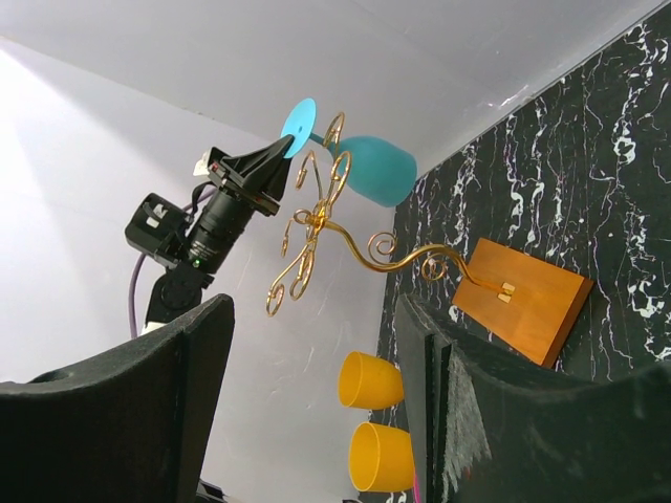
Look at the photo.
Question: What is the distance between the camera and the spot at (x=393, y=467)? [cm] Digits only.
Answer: 50.2

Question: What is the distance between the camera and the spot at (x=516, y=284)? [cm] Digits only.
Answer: 57.0

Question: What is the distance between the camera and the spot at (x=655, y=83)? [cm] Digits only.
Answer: 48.8

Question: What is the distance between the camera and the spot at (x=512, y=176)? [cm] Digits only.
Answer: 67.6

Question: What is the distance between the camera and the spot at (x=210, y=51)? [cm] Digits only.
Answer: 75.5

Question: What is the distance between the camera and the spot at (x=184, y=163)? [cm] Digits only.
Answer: 88.0

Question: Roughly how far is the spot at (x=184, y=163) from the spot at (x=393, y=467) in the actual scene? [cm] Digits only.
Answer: 71.3

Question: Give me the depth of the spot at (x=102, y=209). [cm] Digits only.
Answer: 79.6

